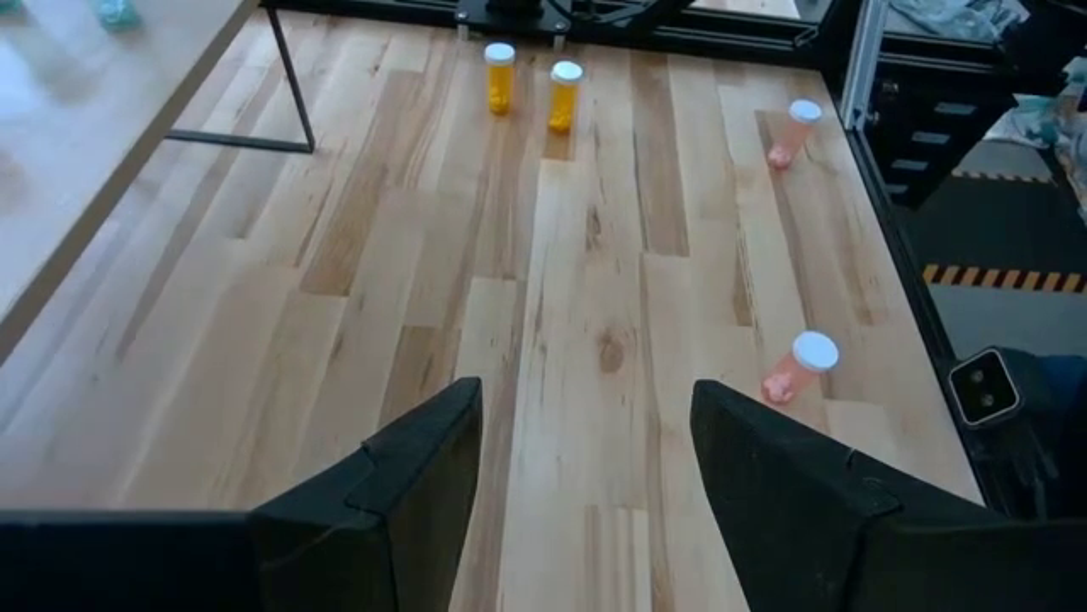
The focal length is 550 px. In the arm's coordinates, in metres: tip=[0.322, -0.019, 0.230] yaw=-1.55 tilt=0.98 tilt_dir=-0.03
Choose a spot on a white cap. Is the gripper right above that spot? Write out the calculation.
White cap: at (812, 347)
Spot straight below the gripper: (532, 601)
Error right in the image ≈ 0.173 m
Error up in the image ≈ 0.138 m
Image right, in the arm's axes = (cos(yaw), sin(yaw)) = (cos(-1.55), sin(-1.55)) = (0.021, -1.000)
Image up, in the arm's axes = (-sin(yaw), cos(yaw)) = (1.000, 0.021)
Move = error right × image right + error up × image up = 0.173 × (0.021, -1.000) + 0.138 × (1.000, 0.021) = (0.142, -0.170) m
New position = tip + move = (0.322, -0.019) + (0.142, -0.170) = (0.464, -0.189) m
Distance to move = √(0.142² + (-0.170)²) = 0.222 m
Lined up (within 0.02 m)? 0.222 ≥ 0.02, so no
